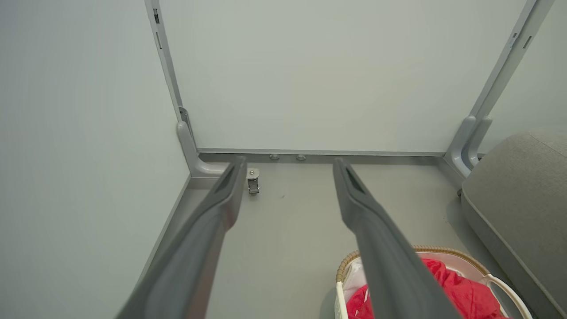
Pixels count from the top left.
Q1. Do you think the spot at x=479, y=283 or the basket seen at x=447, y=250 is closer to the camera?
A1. The spot at x=479, y=283.

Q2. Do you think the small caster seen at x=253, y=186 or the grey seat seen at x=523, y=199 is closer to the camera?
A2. The grey seat.

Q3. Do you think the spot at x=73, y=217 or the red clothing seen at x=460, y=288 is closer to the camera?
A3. The spot at x=73, y=217.

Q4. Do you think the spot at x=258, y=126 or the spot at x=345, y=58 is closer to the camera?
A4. The spot at x=345, y=58.

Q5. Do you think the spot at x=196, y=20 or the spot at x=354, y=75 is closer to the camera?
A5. The spot at x=196, y=20.

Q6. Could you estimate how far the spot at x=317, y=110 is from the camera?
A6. 0.645 meters.

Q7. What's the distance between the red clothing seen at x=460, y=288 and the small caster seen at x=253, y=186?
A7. 0.494 meters.

